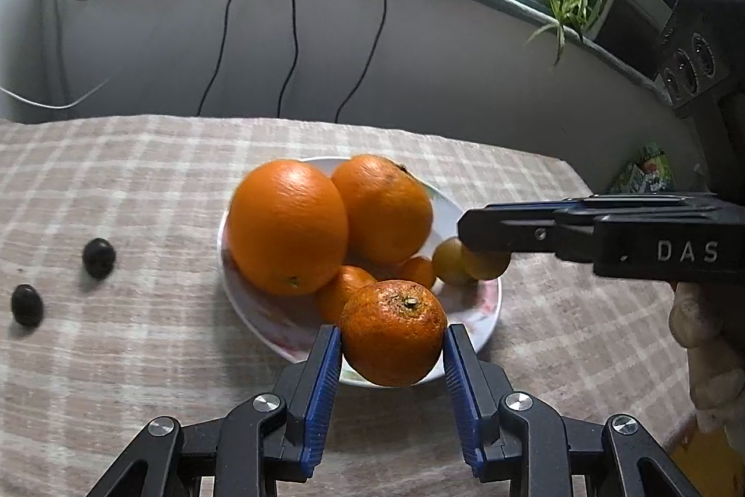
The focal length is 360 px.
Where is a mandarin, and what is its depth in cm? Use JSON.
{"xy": [394, 341], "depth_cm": 10.8}
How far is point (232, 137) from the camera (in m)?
0.302
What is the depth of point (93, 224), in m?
0.189
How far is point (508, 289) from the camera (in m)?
0.269
